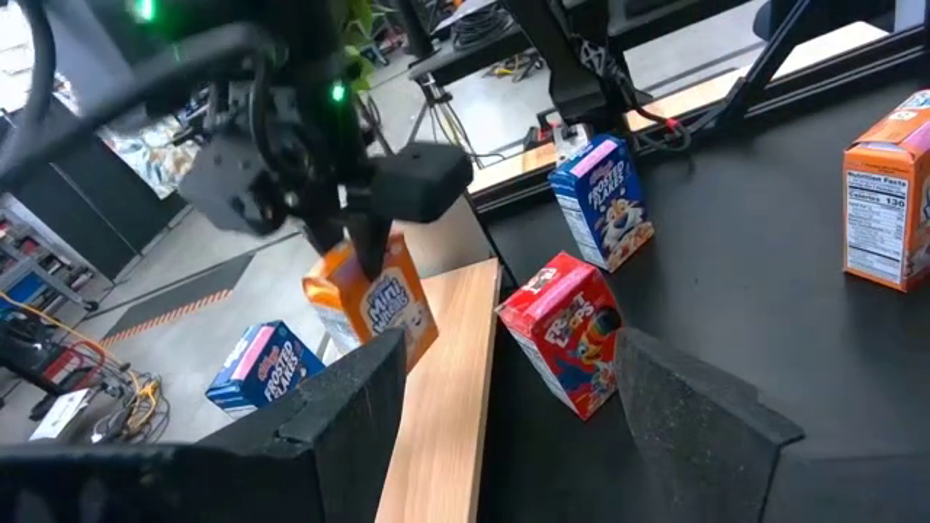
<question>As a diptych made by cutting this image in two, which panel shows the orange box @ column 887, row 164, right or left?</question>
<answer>Right</answer>
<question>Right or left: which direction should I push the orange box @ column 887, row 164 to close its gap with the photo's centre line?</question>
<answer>Left</answer>
